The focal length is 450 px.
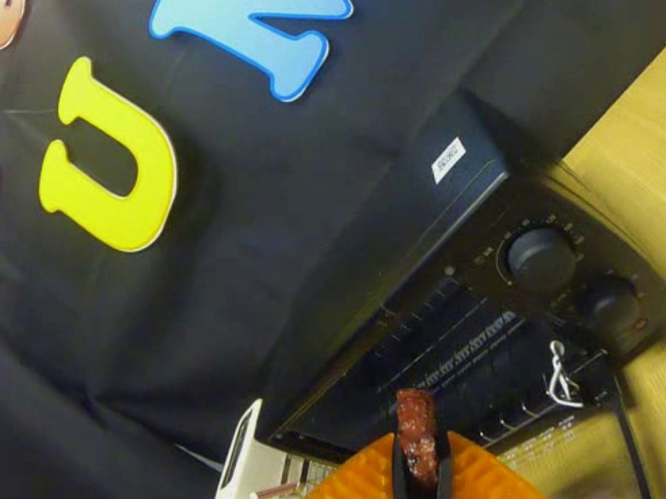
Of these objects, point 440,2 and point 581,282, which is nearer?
point 581,282

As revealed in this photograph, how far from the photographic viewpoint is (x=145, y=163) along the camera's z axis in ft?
2.069

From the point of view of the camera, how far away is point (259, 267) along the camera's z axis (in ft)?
2.220

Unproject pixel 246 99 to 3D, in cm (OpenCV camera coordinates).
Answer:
(-12.4, -22.6, 55.2)

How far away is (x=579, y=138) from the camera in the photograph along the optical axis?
454 millimetres

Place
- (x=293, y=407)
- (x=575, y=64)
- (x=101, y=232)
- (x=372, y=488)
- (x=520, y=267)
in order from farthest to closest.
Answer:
(x=101, y=232), (x=575, y=64), (x=293, y=407), (x=520, y=267), (x=372, y=488)

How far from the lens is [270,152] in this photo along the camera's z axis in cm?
58.1

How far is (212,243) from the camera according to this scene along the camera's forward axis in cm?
67.6

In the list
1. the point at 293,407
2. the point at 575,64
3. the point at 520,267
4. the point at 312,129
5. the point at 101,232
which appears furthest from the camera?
the point at 101,232

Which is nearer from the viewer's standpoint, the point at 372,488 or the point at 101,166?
the point at 372,488

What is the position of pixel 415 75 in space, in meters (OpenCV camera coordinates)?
(0.091, -0.239, 0.481)

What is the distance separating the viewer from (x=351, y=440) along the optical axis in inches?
13.93

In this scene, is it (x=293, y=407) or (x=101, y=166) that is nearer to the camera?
(x=293, y=407)

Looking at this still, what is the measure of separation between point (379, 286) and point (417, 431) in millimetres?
140

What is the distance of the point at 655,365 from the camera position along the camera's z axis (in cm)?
21.9

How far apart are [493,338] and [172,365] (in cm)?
71.2

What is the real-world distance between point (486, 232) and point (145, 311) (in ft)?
2.446

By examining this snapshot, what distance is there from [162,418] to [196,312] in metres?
0.392

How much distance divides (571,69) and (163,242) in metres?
0.665

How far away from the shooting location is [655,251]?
0.875ft

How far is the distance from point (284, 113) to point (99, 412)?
941 millimetres

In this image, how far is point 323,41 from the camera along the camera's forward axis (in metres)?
0.487

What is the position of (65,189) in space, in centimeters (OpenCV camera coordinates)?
(-50.3, -12.5, 69.6)
